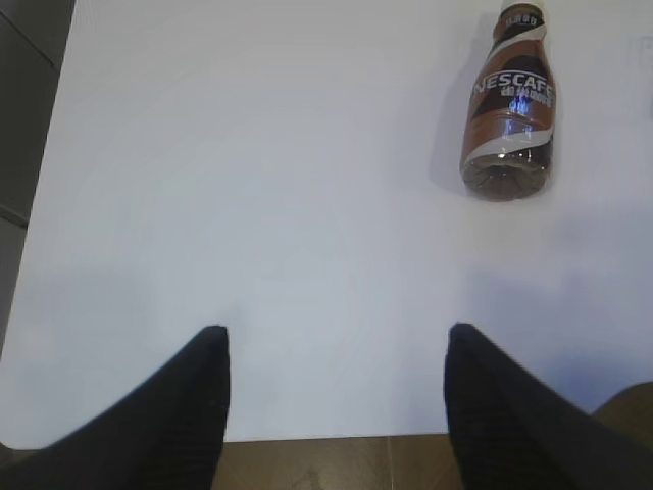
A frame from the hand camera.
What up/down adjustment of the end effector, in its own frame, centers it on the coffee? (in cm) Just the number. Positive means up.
+3.1
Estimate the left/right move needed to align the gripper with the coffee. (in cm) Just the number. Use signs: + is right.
+11.6
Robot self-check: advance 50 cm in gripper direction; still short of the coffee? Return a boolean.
false
